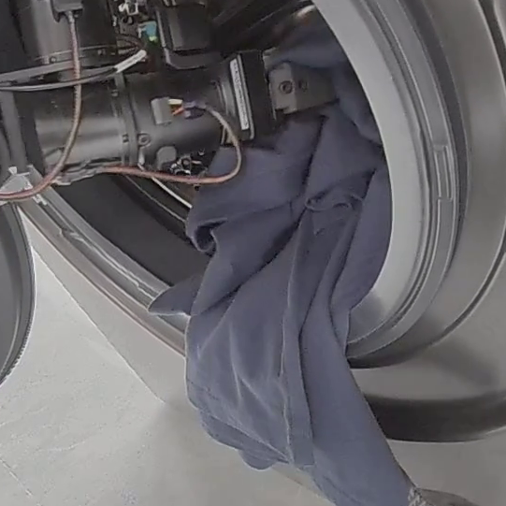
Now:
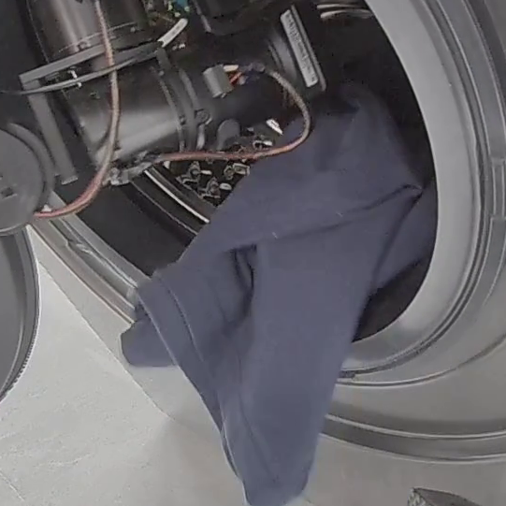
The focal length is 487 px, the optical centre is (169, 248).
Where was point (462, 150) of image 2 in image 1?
[408, 137]
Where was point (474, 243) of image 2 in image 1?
[426, 225]
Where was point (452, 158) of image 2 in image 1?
[399, 145]
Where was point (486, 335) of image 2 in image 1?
[447, 314]
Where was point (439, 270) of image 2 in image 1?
[396, 252]
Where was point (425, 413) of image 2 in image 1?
[398, 392]
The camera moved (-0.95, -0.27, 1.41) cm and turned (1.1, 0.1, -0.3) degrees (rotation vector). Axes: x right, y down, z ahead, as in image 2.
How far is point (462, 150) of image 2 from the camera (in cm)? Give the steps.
Match in image 1: (408, 137)
Lens distortion: too large to triangulate
Depth by eye: about 12.1 cm
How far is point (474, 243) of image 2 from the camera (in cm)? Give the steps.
Match in image 1: (426, 225)
Lens distortion: too large to triangulate
Depth by eye: about 13.8 cm
